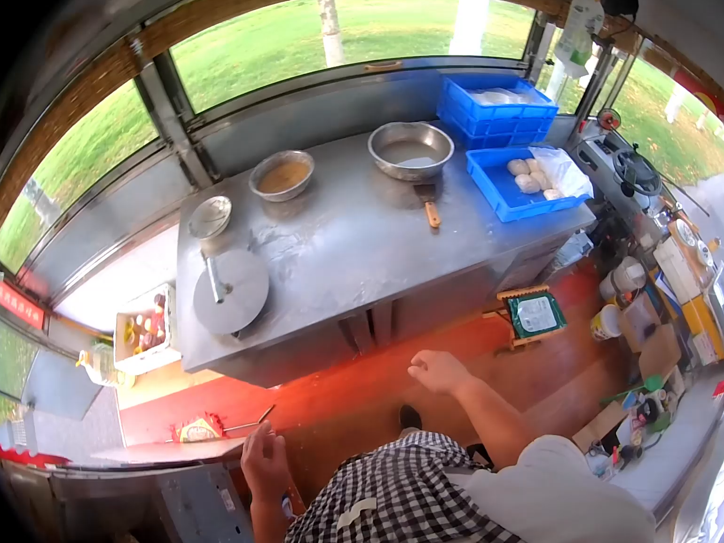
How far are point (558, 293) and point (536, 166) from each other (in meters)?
1.055

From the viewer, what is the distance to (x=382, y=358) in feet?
4.547

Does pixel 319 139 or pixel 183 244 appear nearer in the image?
pixel 183 244

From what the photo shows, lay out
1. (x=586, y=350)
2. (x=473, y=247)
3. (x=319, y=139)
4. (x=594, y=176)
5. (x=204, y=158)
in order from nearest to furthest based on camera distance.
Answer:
(x=473, y=247)
(x=204, y=158)
(x=319, y=139)
(x=586, y=350)
(x=594, y=176)

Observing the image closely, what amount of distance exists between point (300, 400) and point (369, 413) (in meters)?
0.380

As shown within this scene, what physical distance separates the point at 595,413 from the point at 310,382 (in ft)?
5.583

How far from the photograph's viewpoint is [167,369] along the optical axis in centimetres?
151.2

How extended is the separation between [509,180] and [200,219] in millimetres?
1085

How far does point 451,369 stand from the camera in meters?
0.482

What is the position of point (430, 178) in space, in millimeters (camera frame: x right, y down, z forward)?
(220, -310, 908)

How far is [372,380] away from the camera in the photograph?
53.83 inches

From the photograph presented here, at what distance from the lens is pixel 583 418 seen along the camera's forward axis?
3.752 feet

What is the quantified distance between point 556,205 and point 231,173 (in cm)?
120.1

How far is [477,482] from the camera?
0.662ft

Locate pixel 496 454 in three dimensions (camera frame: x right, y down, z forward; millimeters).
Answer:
(205, 290, 354)

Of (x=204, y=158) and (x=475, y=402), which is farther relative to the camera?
(x=204, y=158)

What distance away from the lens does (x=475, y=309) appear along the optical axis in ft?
4.757

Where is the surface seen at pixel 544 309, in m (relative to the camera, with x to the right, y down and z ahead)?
(0.911, 0.182, 1.240)

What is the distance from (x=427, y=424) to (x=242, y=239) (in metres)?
1.199

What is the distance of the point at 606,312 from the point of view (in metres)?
1.279

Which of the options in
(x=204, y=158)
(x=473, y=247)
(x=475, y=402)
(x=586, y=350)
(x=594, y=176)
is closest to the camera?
(x=475, y=402)

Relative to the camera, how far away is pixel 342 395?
137.5 centimetres

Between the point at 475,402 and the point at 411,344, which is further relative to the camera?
the point at 411,344
